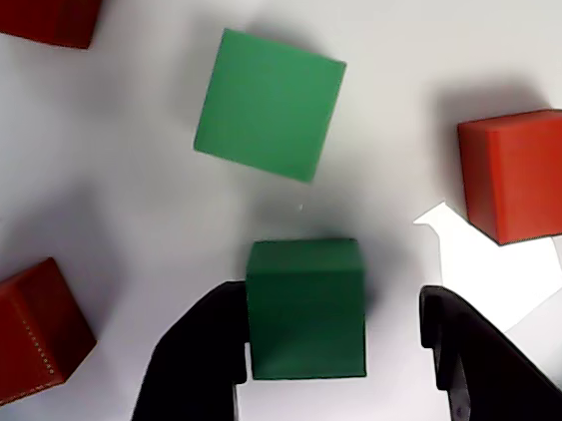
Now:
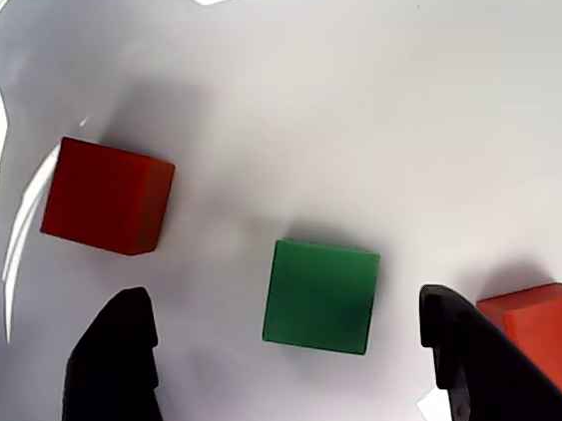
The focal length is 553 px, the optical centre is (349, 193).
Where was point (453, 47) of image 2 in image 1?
out of view
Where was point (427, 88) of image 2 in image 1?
out of view
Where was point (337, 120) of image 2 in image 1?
out of view
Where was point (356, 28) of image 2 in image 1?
out of view
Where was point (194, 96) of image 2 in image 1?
out of view
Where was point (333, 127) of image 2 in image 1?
out of view
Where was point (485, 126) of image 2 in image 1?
out of view
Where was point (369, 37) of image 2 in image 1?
out of view
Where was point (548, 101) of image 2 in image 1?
out of view
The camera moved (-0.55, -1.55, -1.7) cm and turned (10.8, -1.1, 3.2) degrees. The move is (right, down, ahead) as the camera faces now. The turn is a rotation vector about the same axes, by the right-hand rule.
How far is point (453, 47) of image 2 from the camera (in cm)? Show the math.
Same point in image 1: out of view, so can't triangulate
Estimated depth ≈ 13.1 cm
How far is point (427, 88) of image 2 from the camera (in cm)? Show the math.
Same point in image 1: out of view, so can't triangulate
Estimated depth ≈ 12.9 cm
